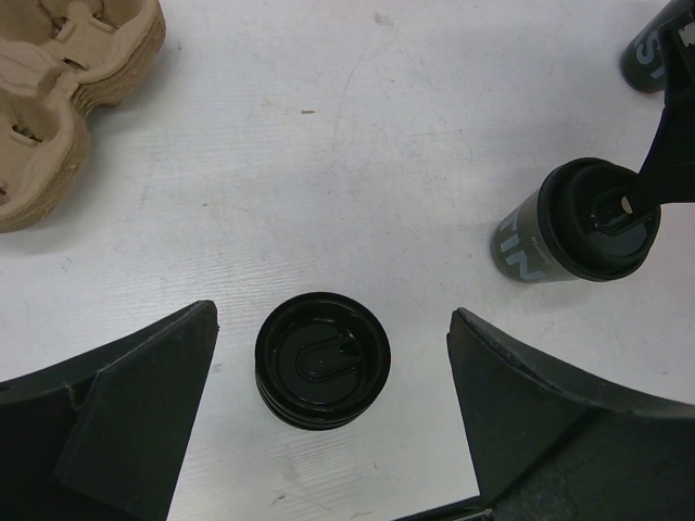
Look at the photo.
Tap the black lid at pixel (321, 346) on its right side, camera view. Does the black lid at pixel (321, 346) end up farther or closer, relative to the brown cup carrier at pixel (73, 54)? closer
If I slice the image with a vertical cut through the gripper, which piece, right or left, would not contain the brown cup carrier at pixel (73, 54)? right
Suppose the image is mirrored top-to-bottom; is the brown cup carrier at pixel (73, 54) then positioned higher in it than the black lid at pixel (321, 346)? no
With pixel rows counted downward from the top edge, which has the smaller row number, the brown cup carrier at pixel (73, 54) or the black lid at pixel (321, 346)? the brown cup carrier
